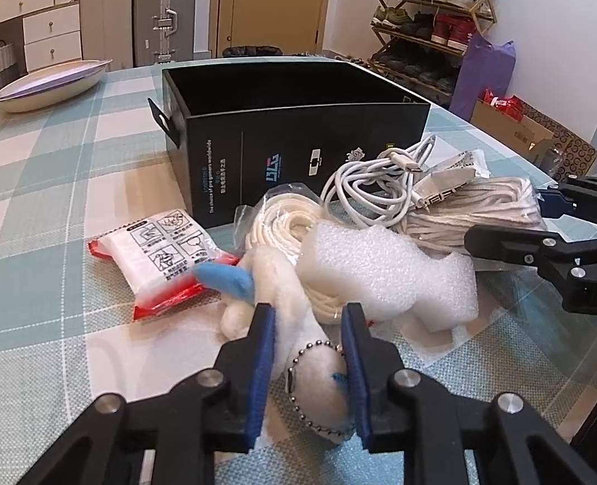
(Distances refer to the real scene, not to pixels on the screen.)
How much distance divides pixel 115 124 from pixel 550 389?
434mm

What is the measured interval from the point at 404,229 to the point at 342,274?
7.5 cm

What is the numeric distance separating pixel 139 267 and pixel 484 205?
0.190 metres

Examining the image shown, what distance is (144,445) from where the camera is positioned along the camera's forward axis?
0.064 m

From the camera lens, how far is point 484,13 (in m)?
1.137

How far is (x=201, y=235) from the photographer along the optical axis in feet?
0.552

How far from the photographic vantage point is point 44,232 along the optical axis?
0.607 ft

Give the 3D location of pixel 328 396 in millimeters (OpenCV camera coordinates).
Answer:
(9, 51, 103)

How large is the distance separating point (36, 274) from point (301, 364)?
0.542 feet

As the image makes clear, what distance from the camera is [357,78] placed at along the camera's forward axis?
0.287 metres

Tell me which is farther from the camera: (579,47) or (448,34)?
(448,34)

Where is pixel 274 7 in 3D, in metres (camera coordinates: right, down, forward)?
(-0.196, -1.733, 2.090)

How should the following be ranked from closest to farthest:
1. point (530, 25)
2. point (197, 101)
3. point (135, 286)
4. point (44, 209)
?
point (135, 286)
point (44, 209)
point (197, 101)
point (530, 25)

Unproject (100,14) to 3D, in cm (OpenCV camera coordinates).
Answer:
(-105.8, -117.2, 126.9)

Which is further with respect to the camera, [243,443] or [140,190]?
[140,190]

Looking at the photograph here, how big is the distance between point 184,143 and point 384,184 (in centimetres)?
11.6

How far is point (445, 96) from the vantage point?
1390mm

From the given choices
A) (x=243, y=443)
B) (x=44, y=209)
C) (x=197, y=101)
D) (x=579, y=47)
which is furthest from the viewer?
(x=579, y=47)

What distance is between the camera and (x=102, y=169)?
24.7cm

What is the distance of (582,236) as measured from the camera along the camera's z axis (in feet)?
0.831

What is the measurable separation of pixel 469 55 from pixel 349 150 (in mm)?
1377

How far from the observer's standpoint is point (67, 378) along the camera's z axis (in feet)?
0.395
